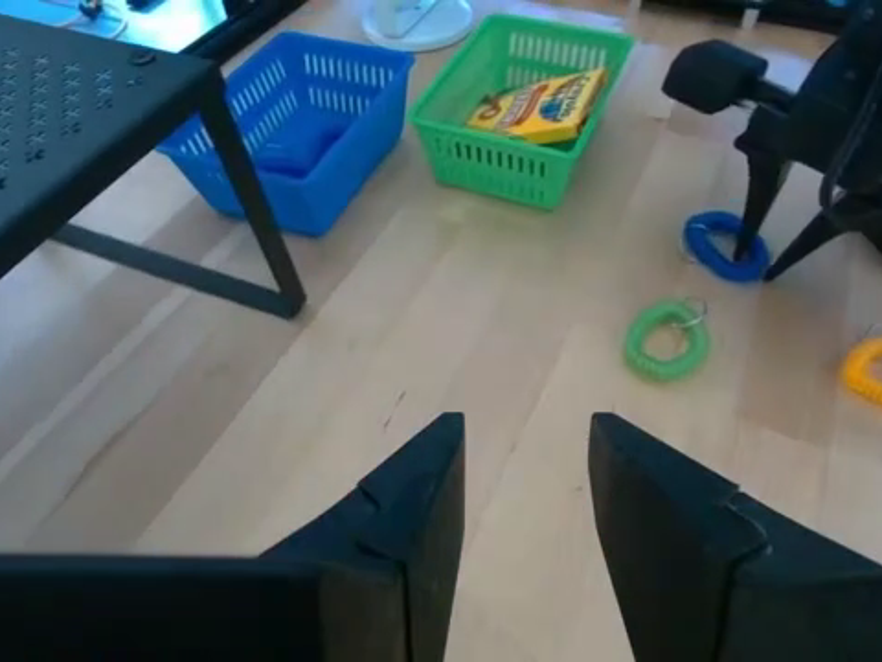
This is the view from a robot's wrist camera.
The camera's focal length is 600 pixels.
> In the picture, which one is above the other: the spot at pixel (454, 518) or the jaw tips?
the jaw tips
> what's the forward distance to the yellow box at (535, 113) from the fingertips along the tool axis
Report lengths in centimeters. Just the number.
33.9
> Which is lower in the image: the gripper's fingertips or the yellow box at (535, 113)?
the gripper's fingertips
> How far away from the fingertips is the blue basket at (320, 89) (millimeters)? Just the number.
426
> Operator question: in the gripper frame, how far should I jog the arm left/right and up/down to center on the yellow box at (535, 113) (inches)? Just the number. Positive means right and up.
1.3, 2.4
